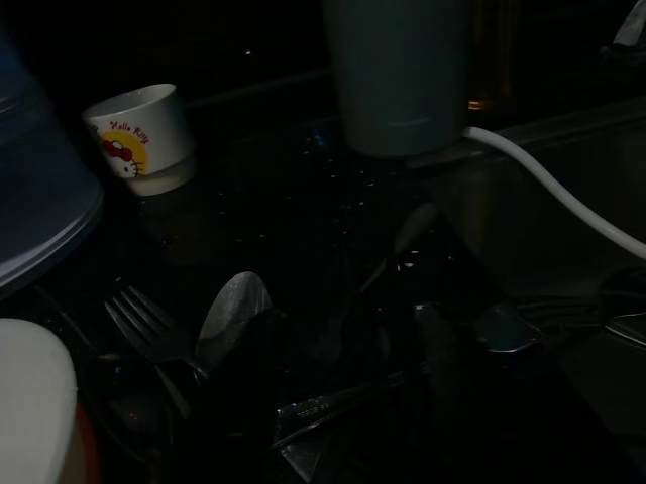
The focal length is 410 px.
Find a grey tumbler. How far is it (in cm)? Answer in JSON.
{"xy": [398, 71], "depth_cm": 31.0}
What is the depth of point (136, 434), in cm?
17.7
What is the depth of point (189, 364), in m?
0.19
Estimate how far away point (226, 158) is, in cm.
42.7
